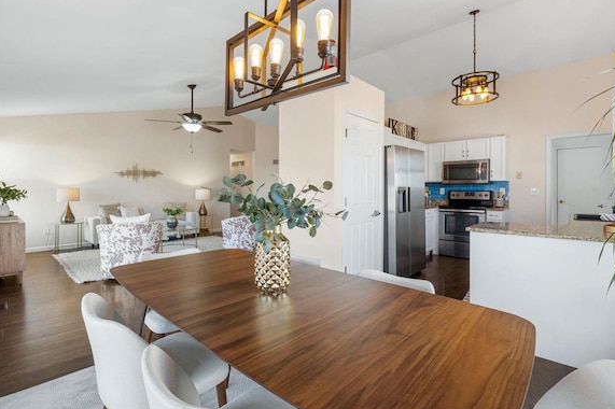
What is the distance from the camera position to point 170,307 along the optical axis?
127 centimetres

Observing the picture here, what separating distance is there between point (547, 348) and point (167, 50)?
452 centimetres

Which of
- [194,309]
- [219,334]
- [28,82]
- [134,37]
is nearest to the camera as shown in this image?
[219,334]

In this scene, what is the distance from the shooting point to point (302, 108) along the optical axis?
3.62 meters

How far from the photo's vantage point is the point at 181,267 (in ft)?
6.28

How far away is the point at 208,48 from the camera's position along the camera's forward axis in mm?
3902

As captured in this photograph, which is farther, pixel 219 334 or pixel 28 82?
pixel 28 82

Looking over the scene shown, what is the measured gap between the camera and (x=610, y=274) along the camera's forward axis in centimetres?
208

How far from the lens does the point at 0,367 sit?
2.22 metres

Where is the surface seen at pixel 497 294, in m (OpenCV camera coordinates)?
(1.44, 0.68, 2.52)

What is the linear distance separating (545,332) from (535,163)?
4.05m

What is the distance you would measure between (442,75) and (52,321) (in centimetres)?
630

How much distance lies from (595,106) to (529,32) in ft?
5.47

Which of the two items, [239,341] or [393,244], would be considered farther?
[393,244]

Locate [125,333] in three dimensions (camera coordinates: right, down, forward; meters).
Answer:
(-0.60, 0.43, 1.10)

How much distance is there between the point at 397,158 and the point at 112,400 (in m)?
3.81

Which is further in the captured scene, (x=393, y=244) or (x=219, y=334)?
(x=393, y=244)

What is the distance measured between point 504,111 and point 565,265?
4.32m

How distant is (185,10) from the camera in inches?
114

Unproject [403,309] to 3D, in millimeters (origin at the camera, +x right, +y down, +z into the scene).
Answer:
(356, 390, 1234)

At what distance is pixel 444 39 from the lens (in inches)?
180

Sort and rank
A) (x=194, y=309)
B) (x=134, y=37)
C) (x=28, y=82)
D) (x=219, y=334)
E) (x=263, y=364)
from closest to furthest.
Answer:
(x=263, y=364), (x=219, y=334), (x=194, y=309), (x=134, y=37), (x=28, y=82)

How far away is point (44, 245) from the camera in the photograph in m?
6.44
